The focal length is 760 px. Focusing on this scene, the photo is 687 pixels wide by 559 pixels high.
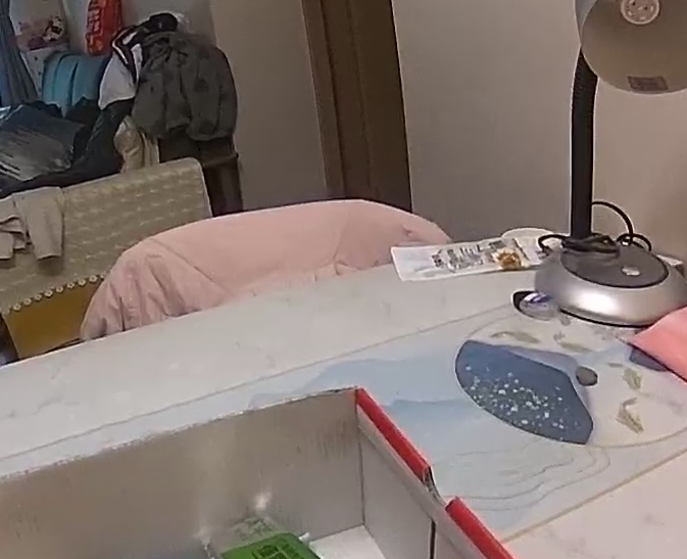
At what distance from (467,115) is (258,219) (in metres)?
0.450

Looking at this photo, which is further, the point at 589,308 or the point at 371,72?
the point at 371,72

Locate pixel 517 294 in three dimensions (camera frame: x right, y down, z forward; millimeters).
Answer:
(186, 11, 802)

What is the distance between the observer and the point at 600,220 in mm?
905

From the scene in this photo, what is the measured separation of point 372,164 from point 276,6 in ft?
2.051

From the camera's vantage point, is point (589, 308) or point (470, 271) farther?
point (470, 271)

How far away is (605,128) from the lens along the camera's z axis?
967 mm

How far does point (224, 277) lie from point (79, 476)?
0.597m

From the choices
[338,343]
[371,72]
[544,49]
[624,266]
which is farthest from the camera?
[371,72]

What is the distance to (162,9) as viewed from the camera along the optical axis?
8.424ft

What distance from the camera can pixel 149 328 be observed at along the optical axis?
80.6 cm

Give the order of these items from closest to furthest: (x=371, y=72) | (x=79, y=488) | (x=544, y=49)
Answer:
1. (x=79, y=488)
2. (x=544, y=49)
3. (x=371, y=72)

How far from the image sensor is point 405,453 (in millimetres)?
397

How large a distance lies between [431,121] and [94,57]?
2349 mm

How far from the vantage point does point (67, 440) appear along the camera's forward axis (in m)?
0.610

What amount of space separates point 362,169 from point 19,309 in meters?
1.215

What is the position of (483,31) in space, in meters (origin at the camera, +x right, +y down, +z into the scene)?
(0.233, -0.392, 1.149)

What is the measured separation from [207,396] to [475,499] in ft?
0.881

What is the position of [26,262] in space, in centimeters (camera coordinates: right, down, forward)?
(-87.2, -6.6, 199.3)

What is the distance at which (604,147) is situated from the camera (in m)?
0.978

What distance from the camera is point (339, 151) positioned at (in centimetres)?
251.2

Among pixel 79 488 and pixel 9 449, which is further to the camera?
pixel 9 449

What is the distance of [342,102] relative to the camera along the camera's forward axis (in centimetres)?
245.8
